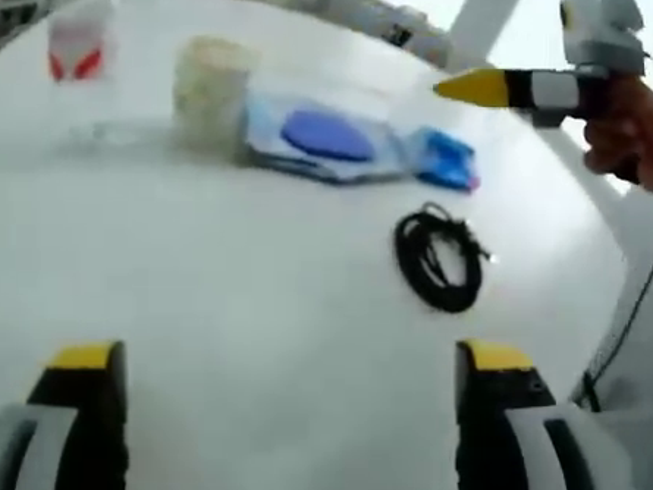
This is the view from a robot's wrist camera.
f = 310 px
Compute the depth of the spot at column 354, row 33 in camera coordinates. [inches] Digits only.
36.7
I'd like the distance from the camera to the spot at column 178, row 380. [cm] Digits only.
13.5
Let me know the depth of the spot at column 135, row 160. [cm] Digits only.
20.2
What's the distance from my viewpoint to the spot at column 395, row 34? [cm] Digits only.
205.8
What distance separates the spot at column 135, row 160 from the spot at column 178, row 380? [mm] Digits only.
168
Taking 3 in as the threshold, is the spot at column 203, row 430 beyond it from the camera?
yes
